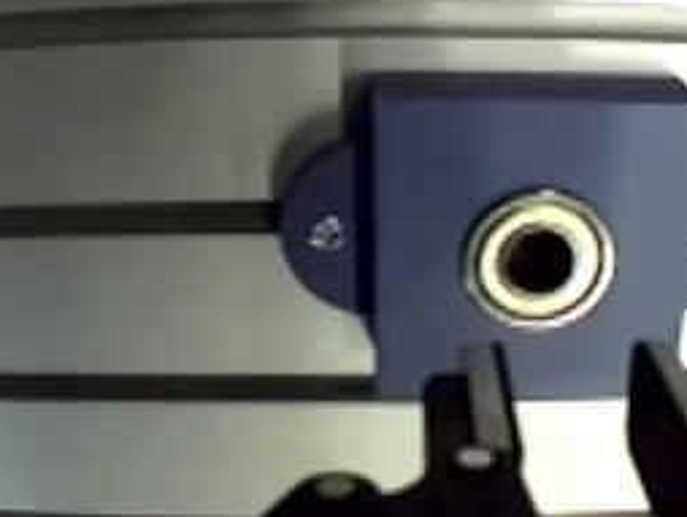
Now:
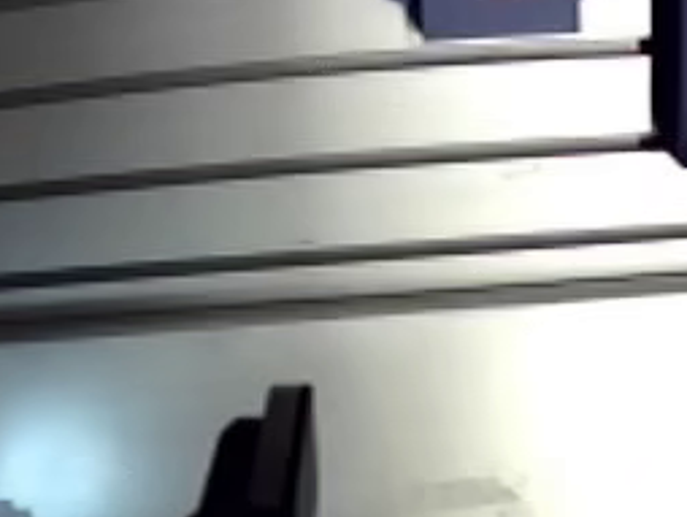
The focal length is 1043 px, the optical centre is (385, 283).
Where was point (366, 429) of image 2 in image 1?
out of view
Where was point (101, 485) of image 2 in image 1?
out of view
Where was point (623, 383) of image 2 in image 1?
out of view
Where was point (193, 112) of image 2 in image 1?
out of view
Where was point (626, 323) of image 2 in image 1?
out of view
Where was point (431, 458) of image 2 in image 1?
out of view
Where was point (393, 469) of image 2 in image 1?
out of view
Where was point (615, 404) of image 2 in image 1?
out of view
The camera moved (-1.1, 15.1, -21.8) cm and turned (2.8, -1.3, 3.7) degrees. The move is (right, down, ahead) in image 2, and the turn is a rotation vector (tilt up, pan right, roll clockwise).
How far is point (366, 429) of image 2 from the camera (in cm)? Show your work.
In image 1: out of view, so can't triangulate
Depth ≈ 56.7 cm
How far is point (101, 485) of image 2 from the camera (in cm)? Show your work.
In image 1: out of view, so can't triangulate
Depth ≈ 57.8 cm
